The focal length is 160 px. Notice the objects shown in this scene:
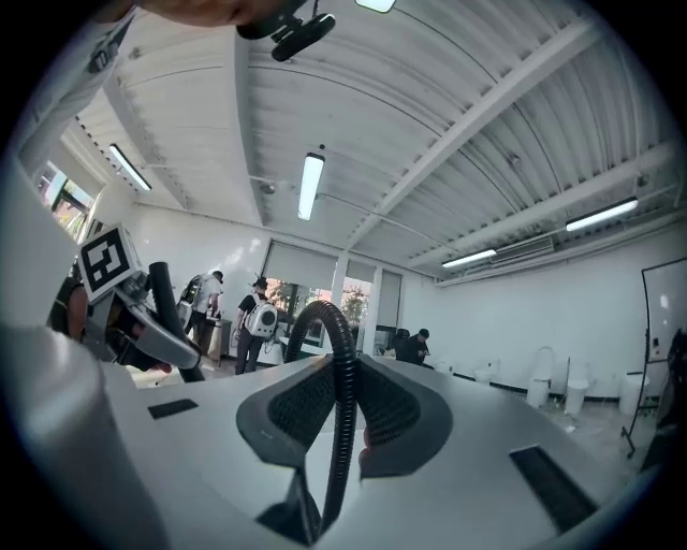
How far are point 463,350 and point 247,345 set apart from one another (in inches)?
181.18

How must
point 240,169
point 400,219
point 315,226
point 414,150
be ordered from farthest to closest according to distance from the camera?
point 315,226, point 400,219, point 240,169, point 414,150

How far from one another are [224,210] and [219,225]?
405mm

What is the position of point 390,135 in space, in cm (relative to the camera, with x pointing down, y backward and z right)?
(-138.2, -125.3, 41.9)

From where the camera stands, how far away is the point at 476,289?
346.1 centimetres

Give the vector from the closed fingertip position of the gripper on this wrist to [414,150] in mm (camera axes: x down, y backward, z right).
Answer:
(-1366, -1246, 707)

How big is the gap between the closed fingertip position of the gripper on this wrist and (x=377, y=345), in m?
4.23

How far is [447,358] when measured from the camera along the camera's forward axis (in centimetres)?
358.9

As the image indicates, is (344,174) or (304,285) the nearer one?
(344,174)

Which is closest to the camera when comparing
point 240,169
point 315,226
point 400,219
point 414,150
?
point 414,150

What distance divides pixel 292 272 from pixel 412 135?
125.26 inches

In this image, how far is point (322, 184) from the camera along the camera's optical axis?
206.1 cm

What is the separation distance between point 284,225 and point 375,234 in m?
1.92

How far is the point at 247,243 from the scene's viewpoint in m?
3.09

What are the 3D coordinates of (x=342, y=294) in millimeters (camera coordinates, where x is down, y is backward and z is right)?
(396, -3719, -96)

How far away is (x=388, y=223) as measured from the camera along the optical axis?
9.017 feet

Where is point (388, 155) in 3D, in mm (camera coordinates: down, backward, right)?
(-1324, -1479, 442)

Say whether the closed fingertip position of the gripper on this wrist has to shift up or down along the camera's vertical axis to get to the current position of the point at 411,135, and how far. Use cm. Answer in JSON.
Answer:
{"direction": "up", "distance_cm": 141.9}

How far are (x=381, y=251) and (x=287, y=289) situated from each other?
236.4cm

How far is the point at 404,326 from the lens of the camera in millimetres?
3911

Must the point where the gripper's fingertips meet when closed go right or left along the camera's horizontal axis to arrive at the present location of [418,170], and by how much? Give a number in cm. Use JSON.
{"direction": "right", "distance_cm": 74.8}

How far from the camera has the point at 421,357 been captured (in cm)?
265.4

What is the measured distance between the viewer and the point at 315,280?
360.5 cm

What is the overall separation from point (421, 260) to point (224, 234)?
176.20 inches

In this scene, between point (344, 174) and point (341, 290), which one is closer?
point (344, 174)

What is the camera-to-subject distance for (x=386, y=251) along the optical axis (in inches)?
150.36

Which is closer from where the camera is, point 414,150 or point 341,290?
point 414,150
